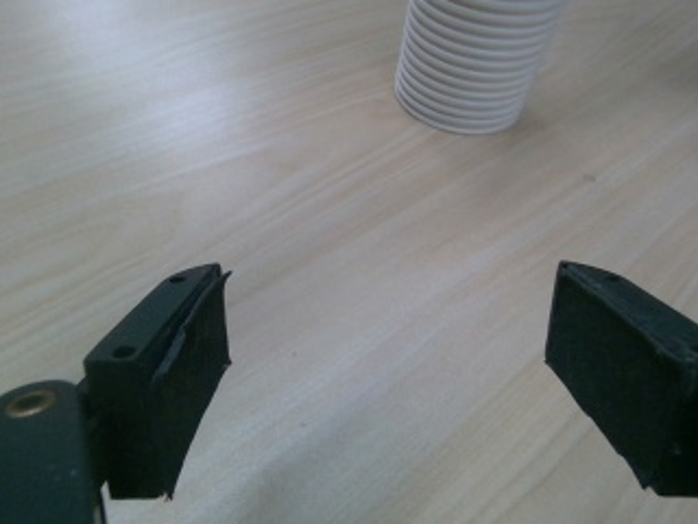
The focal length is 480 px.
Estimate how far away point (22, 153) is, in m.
0.216
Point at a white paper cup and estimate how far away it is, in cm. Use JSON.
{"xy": [476, 42], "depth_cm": 21.4}
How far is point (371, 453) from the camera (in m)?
0.148
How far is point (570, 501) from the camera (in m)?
0.144
